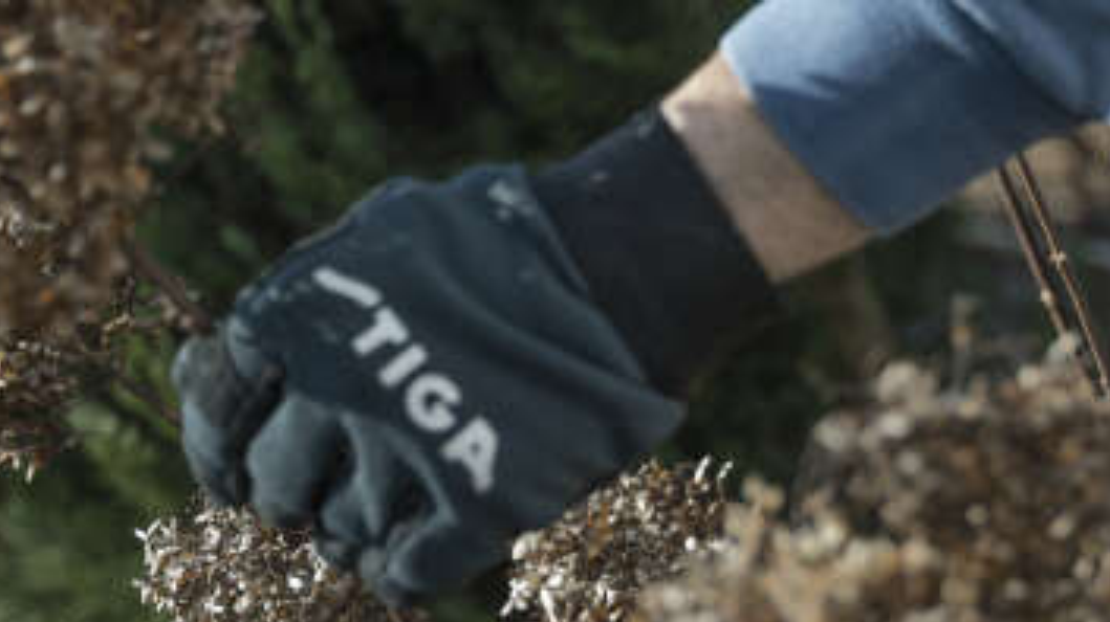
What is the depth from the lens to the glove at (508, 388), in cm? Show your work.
Edges: (206, 494), (689, 158)
True size across the view ≈ 18.0 cm
Apparent size = √((689 − 206)² + (494 − 158)²) = 588 px
Focal length ≈ 5640 px
Distance = focal length × true size ÷ apparent size = 5640 × 18.0 ÷ 588 = 172.7 cm
